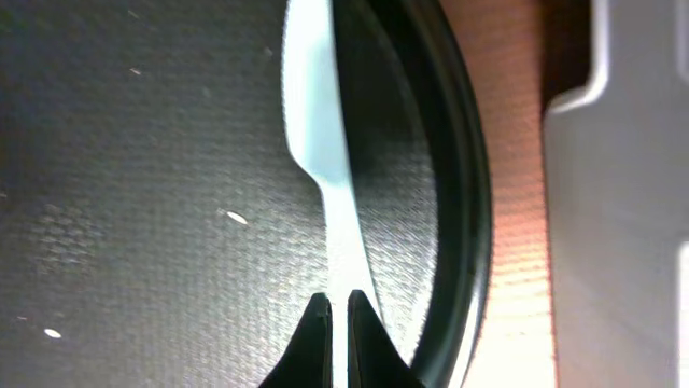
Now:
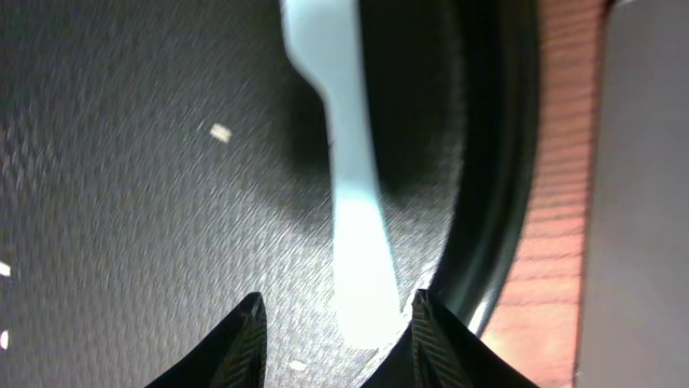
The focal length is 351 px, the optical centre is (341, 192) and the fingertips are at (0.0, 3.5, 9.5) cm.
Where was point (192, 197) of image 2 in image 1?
[212, 270]
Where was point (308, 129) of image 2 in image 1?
[307, 211]
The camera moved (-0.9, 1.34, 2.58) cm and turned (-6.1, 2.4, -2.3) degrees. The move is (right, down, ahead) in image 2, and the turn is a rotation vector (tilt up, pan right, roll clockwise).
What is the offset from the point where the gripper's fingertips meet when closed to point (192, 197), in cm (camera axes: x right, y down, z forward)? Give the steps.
In image 1: (212, 270)
Lens distortion: small
Corrected for the turn = (212, 270) rotated by (6.1, -2.4, 2.3) degrees = (195, 227)
Shift in y = 227 − 197 = 30 px
Pixels from centre = 227 − 192 = 35 px
Depth = (focal length × move down − pixels from centre × move ahead) ÷ shift = (351 × 1.34 − 35 × 2.58) ÷ 30 = (470.34 − 90.3) ÷ 30 = 380.04 ÷ 30 = 12.7 cm
Right of the camera = (x − centre x) × depth ÷ focal length = (192 − 341) × 12.7 ÷ 351 = -5.4 cm
Down from the camera = (y − centre y) × depth ÷ focal length = (197 − 192) × 12.7 ÷ 351 = 0.2 cm
Offset = (right, down, depth) − fingertips = (-5.4, 0.2, 12.7) − (0.0, 3.5, 9.5) = (-5.4, -3.3, 3.2) cm
Between the fingers? no
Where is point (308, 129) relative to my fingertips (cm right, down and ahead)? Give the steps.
In image 1: (307, 211)
Lens distortion: small
Corrected for the turn = (307, 211) rotated by (6.1, -2.4, 2.3) degrees = (292, 172)
Shift in y = 172 − 129 = 43 px
Pixels from centre = 172 − 192 = -20 px
Depth = (focal length × move down − pixels from centre × move ahead) ÷ shift = (351 × 1.34 − (-20) × 2.58) ÷ 43 = (470.34 − (-51.6)) ÷ 43 = 521.94 ÷ 43 = 12.1 cm
Right of the camera = (x − centre x) × depth ÷ focal length = (308 − 341) × 12.1 ÷ 351 = -1.1 cm
Down from the camera = (y − centre y) × depth ÷ focal length = (129 − 192) × 12.1 ÷ 351 = -2.2 cm
Offset = (right, down, depth) − fingertips = (-1.1, -2.2, 12.1) − (0.0, 3.5, 9.5) = (-1.1, -5.7, 2.6) cm
Between the fingers? no
